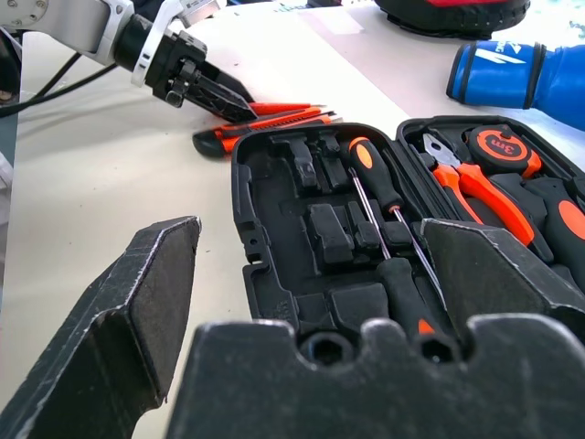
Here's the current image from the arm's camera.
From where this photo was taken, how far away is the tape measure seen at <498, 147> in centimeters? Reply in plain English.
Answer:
Its depth is about 25.2 cm.
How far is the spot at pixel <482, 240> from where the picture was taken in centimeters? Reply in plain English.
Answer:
I'd say 7.4 cm.
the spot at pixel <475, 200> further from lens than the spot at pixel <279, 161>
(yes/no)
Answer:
no
